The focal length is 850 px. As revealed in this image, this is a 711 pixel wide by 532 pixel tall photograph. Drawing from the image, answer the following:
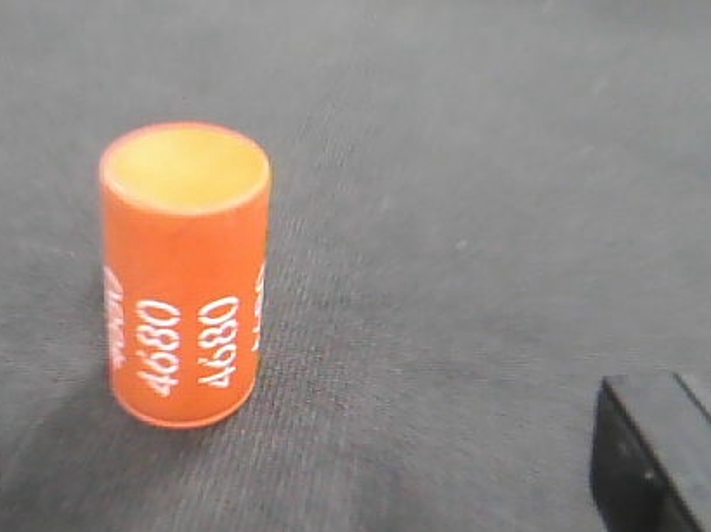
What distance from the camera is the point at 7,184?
0.320 metres

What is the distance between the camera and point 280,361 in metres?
0.271

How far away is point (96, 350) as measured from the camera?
25.9 centimetres

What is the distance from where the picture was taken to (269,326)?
0.283 metres

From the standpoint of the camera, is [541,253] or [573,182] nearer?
[541,253]

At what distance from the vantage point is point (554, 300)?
1.050 feet

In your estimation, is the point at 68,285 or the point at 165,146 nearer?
the point at 165,146

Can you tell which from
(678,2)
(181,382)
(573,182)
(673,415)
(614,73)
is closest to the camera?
(673,415)

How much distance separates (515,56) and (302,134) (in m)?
0.165

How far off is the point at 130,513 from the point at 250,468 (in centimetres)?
3.4

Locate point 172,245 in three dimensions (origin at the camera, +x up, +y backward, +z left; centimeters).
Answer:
(0.5, -19.8, 4.3)

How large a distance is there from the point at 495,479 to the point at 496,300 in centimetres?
7.9

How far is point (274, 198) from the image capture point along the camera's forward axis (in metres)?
0.342

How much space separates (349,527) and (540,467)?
6.3 centimetres

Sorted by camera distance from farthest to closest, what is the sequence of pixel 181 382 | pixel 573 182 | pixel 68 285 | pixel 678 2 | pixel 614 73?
pixel 678 2 → pixel 614 73 → pixel 573 182 → pixel 68 285 → pixel 181 382

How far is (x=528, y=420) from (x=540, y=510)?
0.032m

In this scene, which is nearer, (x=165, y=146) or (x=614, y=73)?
(x=165, y=146)

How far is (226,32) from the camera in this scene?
45.7 centimetres

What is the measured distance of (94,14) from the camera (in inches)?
17.78

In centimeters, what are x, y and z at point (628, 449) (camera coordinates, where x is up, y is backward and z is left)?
(-2.1, -10.5, -3.1)

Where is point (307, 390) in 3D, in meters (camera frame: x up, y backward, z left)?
(-0.038, -0.264, 0.014)

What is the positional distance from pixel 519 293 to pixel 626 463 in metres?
0.218

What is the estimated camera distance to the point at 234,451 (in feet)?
0.790
